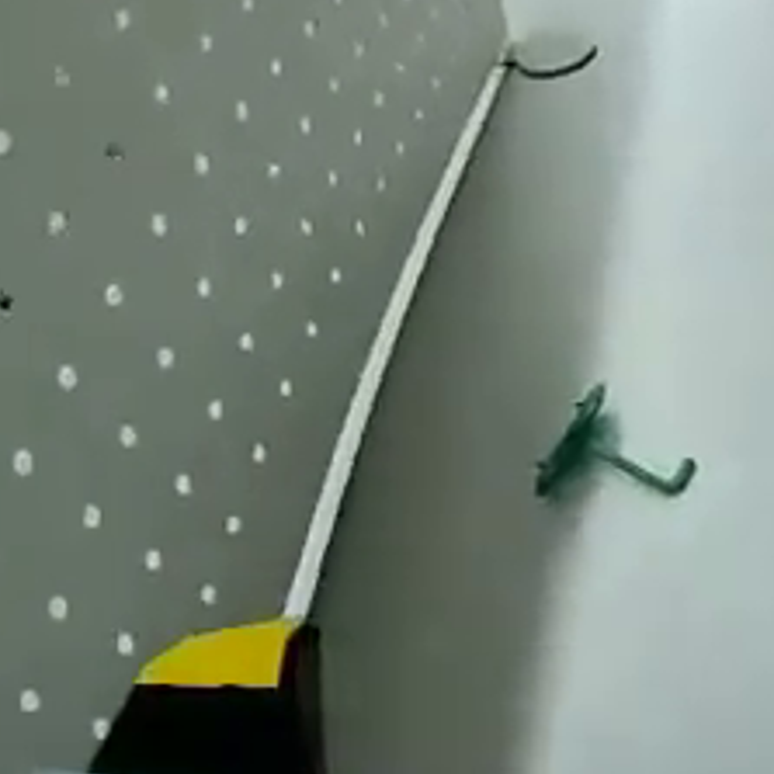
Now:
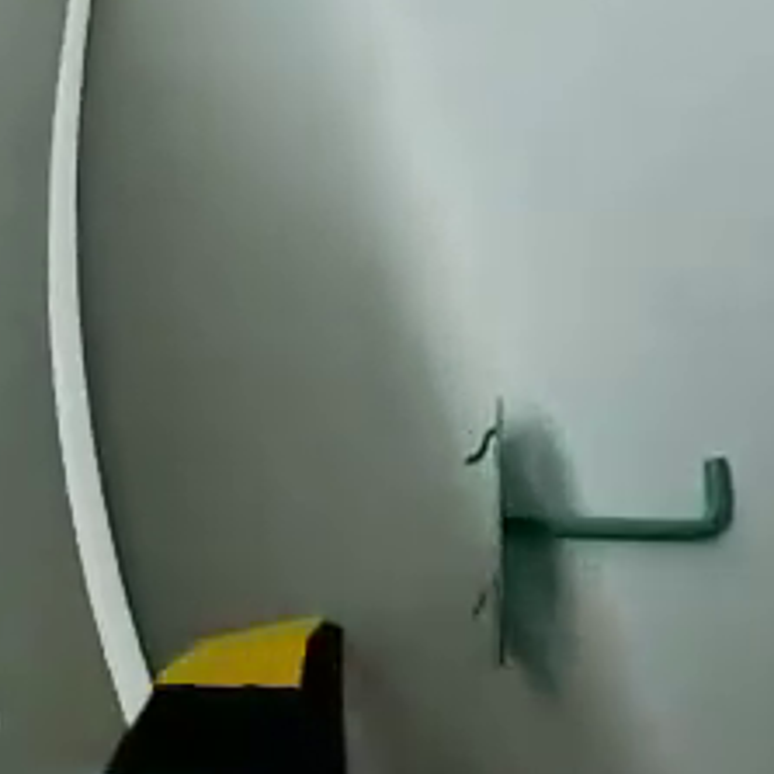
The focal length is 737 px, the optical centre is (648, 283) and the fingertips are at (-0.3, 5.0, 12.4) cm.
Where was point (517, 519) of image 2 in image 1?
[577, 436]
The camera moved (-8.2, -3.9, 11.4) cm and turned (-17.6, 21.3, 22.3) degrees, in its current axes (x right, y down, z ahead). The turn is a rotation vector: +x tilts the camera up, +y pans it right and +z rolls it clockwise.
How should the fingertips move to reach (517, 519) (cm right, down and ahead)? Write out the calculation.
Match in image 1: (577, 436)
Lens distortion: small
With the camera's turn undone = (577, 436) rotated by (17.6, -21.3, -22.3) degrees = (313, 287)
Shift in y = 287 - 519 = -232 px
Pixels from centre = 287 - 283 = 4 px
Depth = (focal length * move down - pixels from centre * move ahead) / shift = (737 * (-3.9) - 4 * 11.4) / (-232) = (-2874.3 - 45.6) / (-232) = -2919.9 / (-232) = 12.6 cm
Right of the camera ~ -2.4 cm
Down from the camera ~ 4.2 cm
Offset = (right, down, depth) - fingertips = (-2.4, 4.2, 12.6) - (-0.3, 5.0, 12.4) = (-2.1, -0.8, 0.2) cm
If I closed now, would that point be between the fingertips? maybe
